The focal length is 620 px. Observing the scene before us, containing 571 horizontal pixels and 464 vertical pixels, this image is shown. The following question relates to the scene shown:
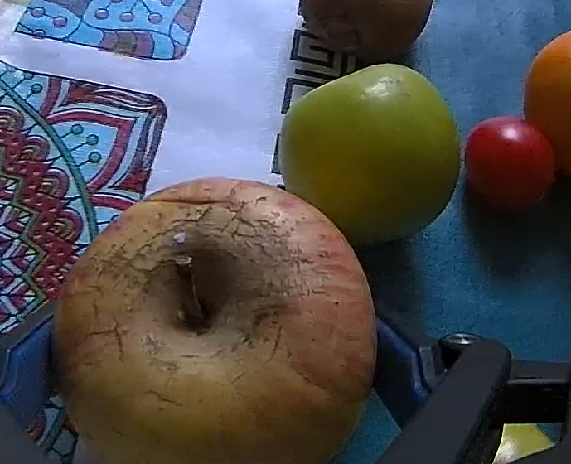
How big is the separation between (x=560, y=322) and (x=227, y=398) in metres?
0.140

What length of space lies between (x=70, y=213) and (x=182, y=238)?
0.078 meters

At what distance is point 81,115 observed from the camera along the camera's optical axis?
19.9cm

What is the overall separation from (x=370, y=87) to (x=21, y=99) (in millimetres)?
119

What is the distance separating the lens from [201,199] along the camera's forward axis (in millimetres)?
126

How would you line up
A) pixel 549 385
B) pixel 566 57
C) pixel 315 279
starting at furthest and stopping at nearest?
pixel 566 57 > pixel 315 279 > pixel 549 385

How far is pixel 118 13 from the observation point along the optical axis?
22.1 cm

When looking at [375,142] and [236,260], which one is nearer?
[236,260]

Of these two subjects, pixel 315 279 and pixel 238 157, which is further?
pixel 238 157

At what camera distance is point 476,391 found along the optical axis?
0.089 meters

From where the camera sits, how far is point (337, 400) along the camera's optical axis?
0.363ft

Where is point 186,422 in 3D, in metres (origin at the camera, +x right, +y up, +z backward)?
(-0.017, -0.034, -0.106)

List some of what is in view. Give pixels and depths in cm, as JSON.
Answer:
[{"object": "wrinkled apple", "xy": [214, 329], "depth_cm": 11.4}]

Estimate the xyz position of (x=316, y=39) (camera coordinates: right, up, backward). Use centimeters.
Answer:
(1.3, 7.5, -23.3)

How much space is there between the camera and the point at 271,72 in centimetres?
22.2

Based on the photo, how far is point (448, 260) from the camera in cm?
20.1

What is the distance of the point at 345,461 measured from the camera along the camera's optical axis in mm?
161
